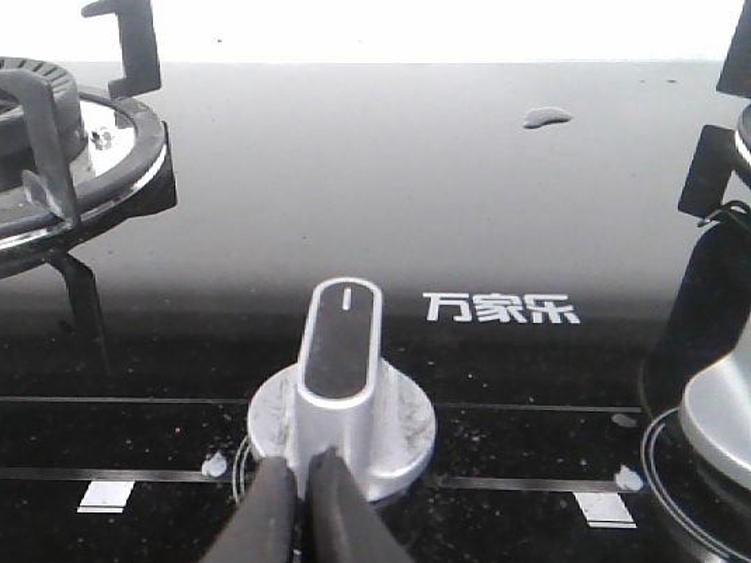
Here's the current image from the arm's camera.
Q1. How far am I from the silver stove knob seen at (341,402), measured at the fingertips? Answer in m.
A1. About 0.02 m.

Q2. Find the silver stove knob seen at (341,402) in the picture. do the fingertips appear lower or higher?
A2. Lower.

